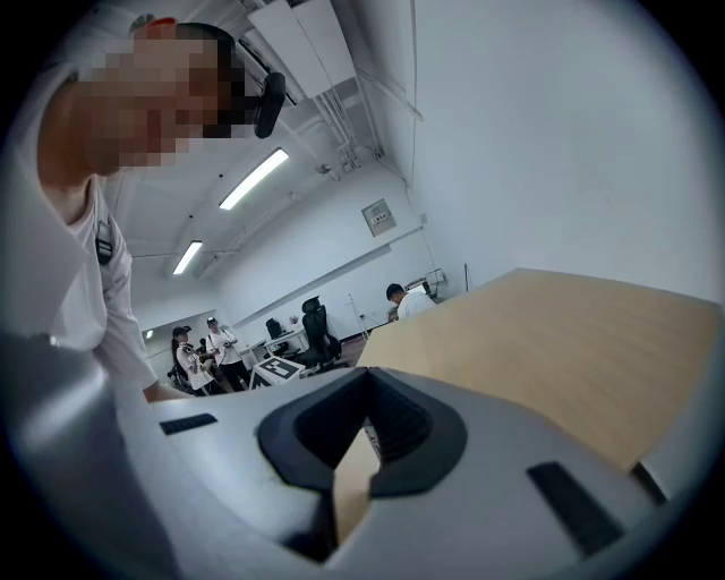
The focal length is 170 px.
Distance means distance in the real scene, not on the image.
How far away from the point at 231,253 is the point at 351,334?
10.751ft

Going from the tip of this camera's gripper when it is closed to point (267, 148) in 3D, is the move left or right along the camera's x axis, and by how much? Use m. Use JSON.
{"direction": "left", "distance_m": 1.370}

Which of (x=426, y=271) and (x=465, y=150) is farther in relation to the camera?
(x=426, y=271)

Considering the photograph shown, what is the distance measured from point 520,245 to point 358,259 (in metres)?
2.558

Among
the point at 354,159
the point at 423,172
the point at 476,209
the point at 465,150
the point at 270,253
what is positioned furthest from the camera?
the point at 270,253

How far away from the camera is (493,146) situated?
0.557 metres

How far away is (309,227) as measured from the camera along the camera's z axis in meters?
3.081

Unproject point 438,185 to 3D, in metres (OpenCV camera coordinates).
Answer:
(0.692, -0.981, 1.432)

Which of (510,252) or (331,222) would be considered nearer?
(510,252)

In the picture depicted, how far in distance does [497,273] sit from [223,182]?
3.587 metres

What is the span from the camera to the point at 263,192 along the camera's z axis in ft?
8.061

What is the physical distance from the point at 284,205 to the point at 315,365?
291.6 cm

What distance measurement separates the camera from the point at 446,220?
1.687 m

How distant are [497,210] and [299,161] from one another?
108.62 inches

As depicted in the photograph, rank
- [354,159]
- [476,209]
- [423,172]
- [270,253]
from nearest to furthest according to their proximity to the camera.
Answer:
1. [476,209]
2. [423,172]
3. [354,159]
4. [270,253]

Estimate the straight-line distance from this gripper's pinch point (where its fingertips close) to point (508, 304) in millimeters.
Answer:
715

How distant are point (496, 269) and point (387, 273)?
2016 millimetres

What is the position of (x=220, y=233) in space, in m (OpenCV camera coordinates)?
(-2.962, -1.081, 2.759)

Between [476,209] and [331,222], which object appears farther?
[331,222]

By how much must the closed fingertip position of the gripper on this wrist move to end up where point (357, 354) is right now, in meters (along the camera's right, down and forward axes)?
(-0.149, 1.049, 2.605)

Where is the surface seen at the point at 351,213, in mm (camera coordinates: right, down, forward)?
(-270, -1318, 2908)

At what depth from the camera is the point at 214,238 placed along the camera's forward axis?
2.776 metres

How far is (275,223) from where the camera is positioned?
3186 mm

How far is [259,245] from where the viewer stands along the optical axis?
3.340 m

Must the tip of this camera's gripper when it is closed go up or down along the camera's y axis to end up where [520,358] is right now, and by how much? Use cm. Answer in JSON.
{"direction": "down", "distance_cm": 11.5}

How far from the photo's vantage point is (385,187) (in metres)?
2.724

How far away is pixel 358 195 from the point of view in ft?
9.291
